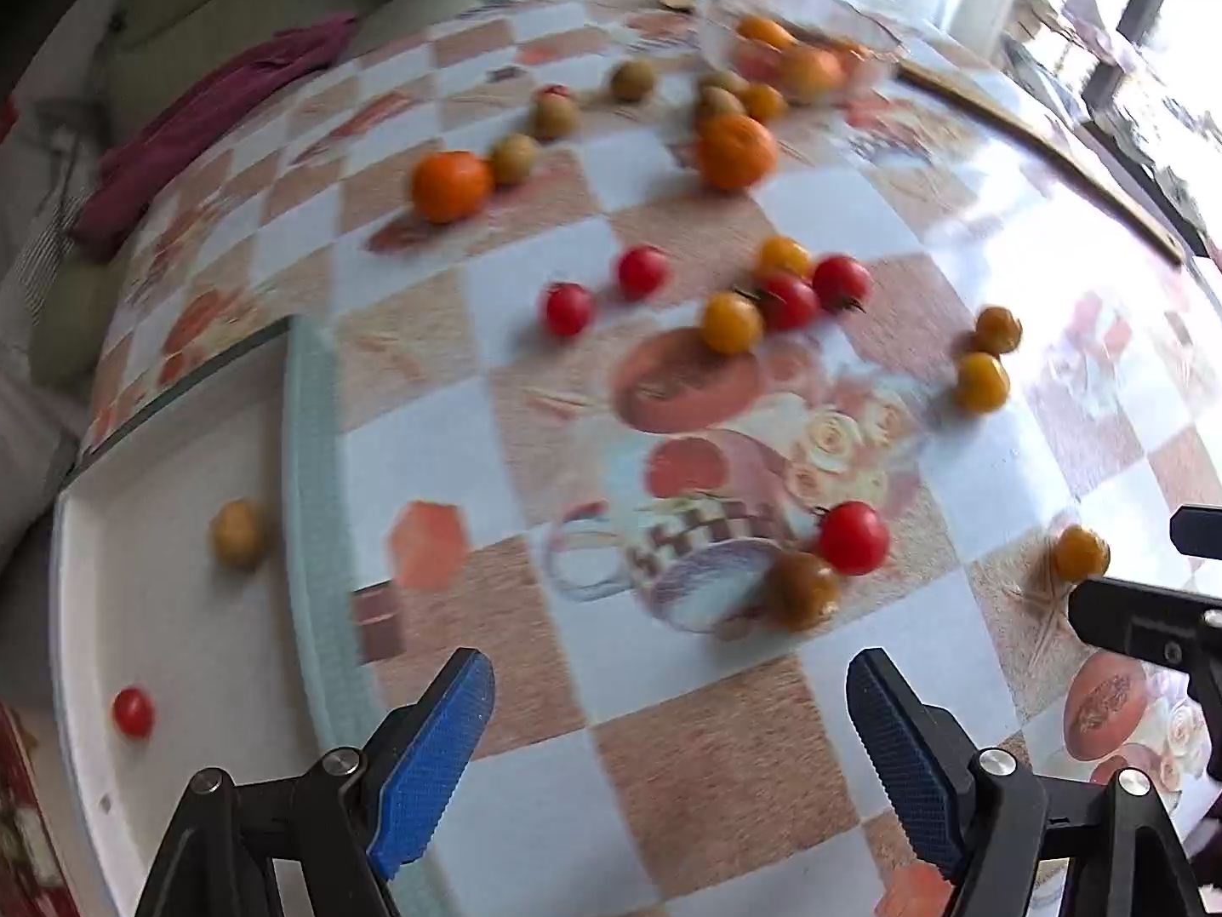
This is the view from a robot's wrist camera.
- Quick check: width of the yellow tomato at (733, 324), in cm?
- roughly 2.1 centimetres
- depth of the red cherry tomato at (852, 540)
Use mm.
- roughly 143 millimetres
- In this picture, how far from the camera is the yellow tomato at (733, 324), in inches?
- roughly 6.5 inches
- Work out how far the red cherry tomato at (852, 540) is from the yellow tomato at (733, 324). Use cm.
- roughly 7.9 centimetres
